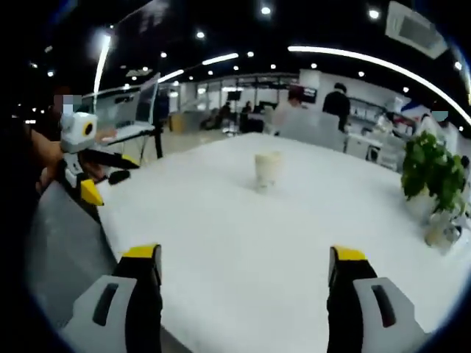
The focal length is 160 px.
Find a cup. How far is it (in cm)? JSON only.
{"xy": [267, 162], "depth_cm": 43.4}
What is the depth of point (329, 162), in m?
0.722
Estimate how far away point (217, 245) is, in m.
0.263
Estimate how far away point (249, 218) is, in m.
0.337
